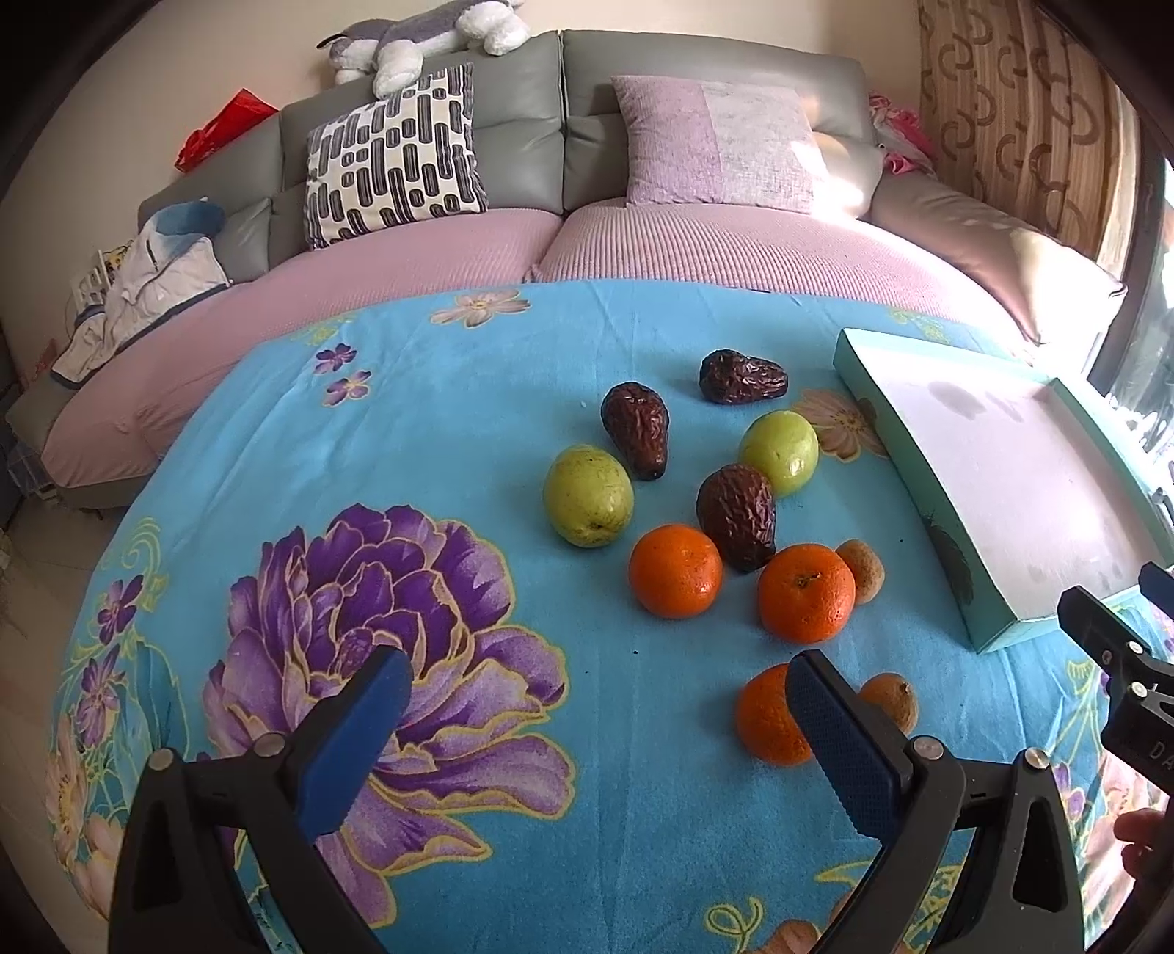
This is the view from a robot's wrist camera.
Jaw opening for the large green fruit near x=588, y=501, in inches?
roughly 1.4 inches
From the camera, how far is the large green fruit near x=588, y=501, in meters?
roughly 0.178 meters
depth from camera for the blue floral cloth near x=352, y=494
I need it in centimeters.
roughly 22.0 centimeters
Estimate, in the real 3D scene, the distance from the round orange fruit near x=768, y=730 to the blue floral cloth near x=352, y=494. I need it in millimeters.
roughly 225 millimeters
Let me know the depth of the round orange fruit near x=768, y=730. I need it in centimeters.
roughly 12.2 centimeters
